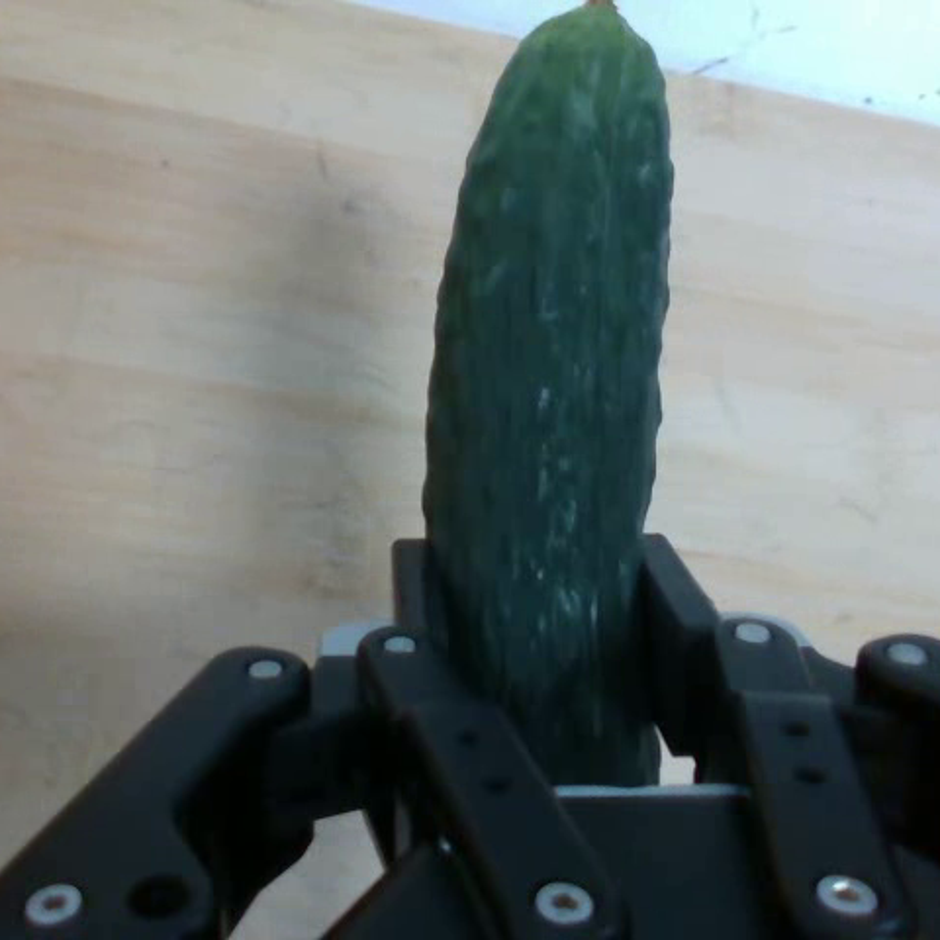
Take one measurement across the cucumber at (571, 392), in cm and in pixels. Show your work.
True span ≈ 3.4 cm
Edge pixels: (428, 388), (661, 396)
Span in pixels = √((661 − 428)² + (396 − 388)²) = 233 px
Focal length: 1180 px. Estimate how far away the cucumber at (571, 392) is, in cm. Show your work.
Distance = focal length × true span ÷ span in pixels = 1180 × 3.4 ÷ 233 = 17.2 cm
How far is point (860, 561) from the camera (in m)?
0.299
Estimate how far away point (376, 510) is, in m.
0.279
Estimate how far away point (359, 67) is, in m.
0.320
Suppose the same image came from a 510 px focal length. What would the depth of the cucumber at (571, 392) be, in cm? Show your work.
Distance = focal length × true span ÷ span in pixels = 510 × 3.4 ÷ 233 = 7.4 cm
